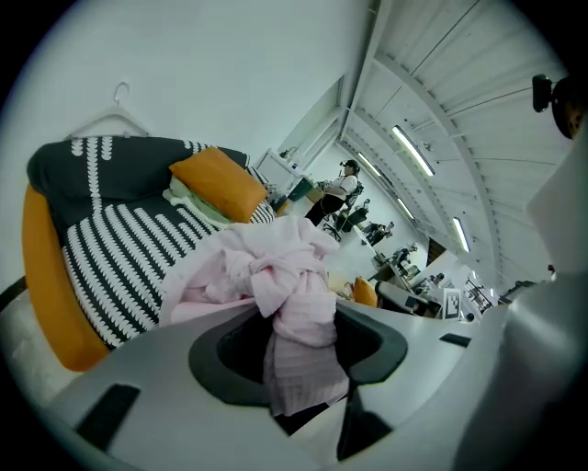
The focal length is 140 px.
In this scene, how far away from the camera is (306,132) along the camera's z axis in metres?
2.639

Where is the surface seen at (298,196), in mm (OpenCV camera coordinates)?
(72, -921, 3339)

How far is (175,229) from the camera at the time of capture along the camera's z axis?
0.527m

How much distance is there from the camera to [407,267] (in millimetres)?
4495

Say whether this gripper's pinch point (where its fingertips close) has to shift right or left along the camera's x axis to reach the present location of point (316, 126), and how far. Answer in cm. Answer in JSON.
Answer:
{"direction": "right", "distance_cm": 49.2}

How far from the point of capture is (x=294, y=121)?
1.526m

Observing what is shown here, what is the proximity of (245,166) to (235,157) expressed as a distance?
0.190 m

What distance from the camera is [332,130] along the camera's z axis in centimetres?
345.4

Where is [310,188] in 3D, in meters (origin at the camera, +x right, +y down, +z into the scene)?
(0.353, -1.087, 3.191)

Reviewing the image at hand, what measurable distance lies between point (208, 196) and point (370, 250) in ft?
11.544

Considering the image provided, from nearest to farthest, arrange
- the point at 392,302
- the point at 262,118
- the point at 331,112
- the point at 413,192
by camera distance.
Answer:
the point at 392,302 < the point at 262,118 < the point at 331,112 < the point at 413,192

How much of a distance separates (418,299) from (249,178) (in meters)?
0.952

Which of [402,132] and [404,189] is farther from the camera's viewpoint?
[404,189]

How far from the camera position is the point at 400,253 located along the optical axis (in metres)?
4.543

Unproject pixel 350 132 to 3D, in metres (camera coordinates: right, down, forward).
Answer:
(1.871, -3.419, 3.905)

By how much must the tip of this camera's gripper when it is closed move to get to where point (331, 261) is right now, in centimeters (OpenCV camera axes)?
(65.9, 46.6, 238.4)

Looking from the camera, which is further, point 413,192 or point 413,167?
point 413,192

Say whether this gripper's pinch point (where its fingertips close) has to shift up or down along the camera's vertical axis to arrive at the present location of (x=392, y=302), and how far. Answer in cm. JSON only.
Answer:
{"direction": "down", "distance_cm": 6.8}

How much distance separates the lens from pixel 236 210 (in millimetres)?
700

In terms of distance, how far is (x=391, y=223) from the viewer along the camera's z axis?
4428 mm

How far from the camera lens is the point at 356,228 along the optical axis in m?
3.608

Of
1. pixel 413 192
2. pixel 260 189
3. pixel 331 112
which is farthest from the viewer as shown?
pixel 413 192

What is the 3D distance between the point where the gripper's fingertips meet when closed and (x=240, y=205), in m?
0.694

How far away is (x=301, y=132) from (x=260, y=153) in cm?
150.2

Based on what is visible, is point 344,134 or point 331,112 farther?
point 344,134

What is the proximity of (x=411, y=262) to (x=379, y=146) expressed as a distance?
4497 millimetres

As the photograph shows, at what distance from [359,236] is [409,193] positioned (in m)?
3.166
